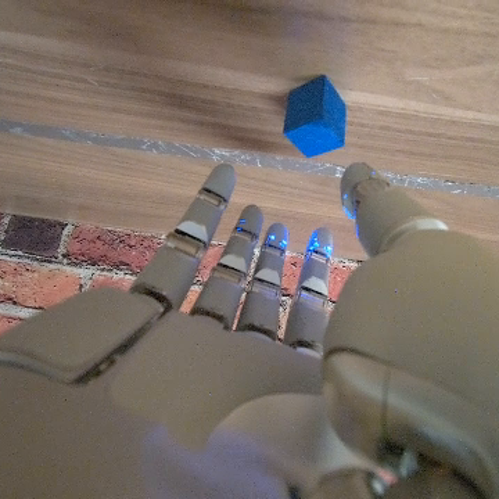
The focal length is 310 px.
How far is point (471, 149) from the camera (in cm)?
20.6
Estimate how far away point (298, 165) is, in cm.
25.1
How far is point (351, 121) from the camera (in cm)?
19.3
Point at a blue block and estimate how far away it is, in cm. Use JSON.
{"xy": [316, 114], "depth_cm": 15.9}
